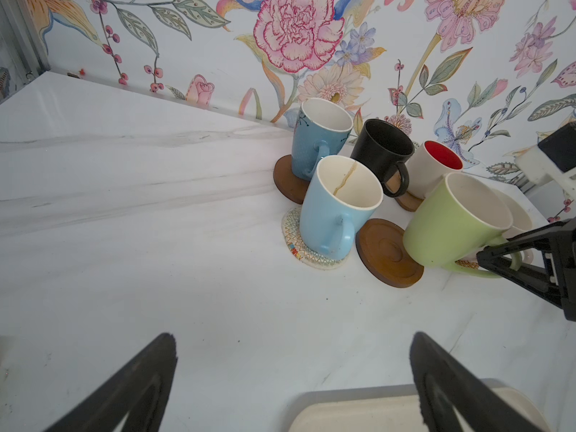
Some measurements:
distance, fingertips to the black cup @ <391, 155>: 324 mm
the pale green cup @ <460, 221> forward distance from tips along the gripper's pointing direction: 163 mm
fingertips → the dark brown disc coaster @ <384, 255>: 298 mm
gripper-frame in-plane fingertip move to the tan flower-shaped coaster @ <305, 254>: right by 16 mm and down by 107 mm
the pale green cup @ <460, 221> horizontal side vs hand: right
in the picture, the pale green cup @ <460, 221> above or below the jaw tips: above
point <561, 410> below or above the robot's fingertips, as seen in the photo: below
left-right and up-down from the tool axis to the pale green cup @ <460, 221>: right by 179 mm and down by 38 mm
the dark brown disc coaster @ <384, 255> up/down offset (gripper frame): down by 131 mm
